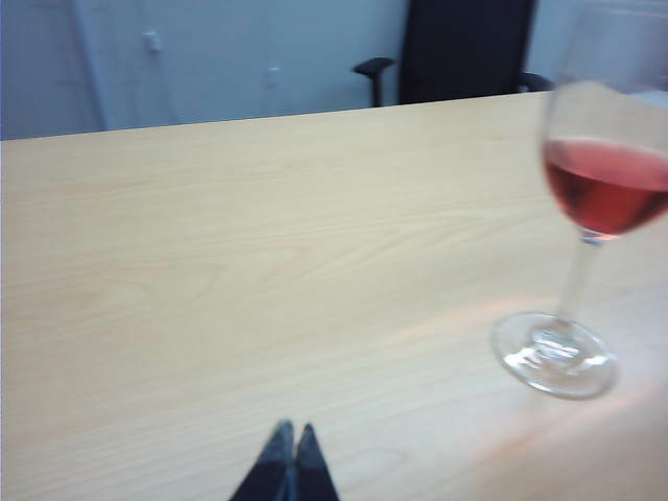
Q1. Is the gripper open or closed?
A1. Closed, or nearly so

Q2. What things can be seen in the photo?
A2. Table, glass of red liquid, black chair, gripper tips

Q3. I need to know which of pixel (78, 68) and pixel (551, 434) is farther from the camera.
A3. pixel (78, 68)

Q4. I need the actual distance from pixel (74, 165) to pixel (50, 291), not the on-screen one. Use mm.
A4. 252 millimeters

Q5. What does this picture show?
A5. A stemmed glass of red liquid stands on a light wooden table, with a black chair and a pale blue-grey background behind it and dark gripper tips at the bottom edge.

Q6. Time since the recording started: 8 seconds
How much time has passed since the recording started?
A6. 8 seconds have passed since the recording started.

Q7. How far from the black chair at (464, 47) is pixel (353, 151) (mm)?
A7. 1397 millimeters

